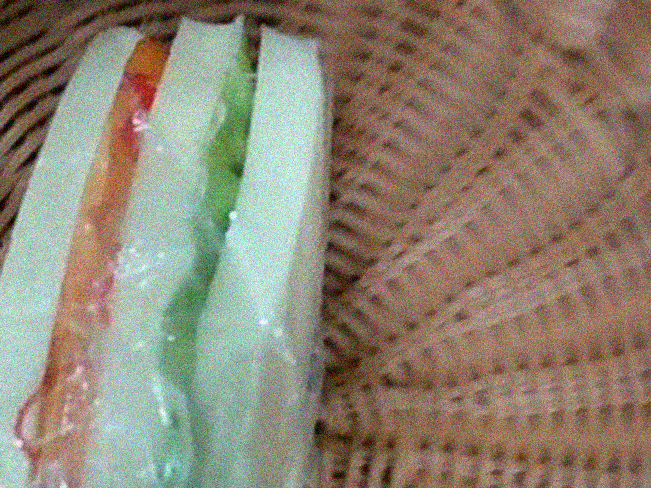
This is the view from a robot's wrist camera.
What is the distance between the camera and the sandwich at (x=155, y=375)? The sandwich at (x=155, y=375) has a depth from the camera of 13.5 cm.
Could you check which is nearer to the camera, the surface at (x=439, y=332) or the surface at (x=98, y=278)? From the camera's viewpoint, the closer of the surface at (x=439, y=332) and the surface at (x=98, y=278) is the surface at (x=98, y=278).
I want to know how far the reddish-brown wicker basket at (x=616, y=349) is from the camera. As far as I can tell, the reddish-brown wicker basket at (x=616, y=349) is 20.6 cm from the camera.
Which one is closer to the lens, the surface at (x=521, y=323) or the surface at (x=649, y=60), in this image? Weighing the surface at (x=521, y=323) against the surface at (x=649, y=60) for camera distance, the nearer is the surface at (x=649, y=60).
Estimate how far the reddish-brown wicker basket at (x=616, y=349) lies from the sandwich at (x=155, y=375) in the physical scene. The sandwich at (x=155, y=375) and the reddish-brown wicker basket at (x=616, y=349) are 11.3 cm apart.
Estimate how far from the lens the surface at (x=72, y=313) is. The estimated depth of the surface at (x=72, y=313) from the camera is 13.7 cm.
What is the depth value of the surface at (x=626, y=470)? Along the camera's viewing axis, the surface at (x=626, y=470) is 21.2 cm out.
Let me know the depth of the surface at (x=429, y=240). In camera coordinates, the surface at (x=429, y=240) has a depth of 20.8 cm.
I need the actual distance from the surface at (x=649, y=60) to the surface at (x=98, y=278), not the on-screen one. As the crow flies, the surface at (x=649, y=60) to the surface at (x=98, y=278) is 11.2 cm.
